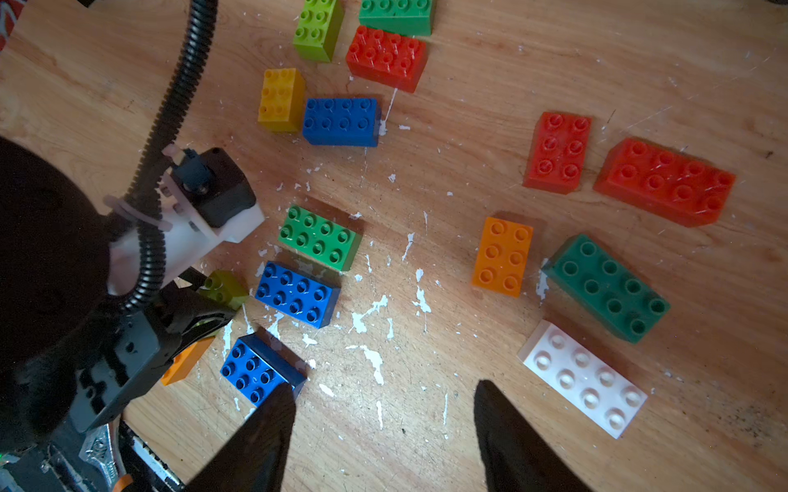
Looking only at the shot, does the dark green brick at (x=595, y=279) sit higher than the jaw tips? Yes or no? Yes
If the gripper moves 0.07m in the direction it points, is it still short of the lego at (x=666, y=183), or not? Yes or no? Yes
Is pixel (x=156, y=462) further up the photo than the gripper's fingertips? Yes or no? No
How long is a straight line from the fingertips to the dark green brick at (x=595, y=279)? ~16.2cm
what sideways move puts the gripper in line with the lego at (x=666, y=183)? Right by 18.1cm
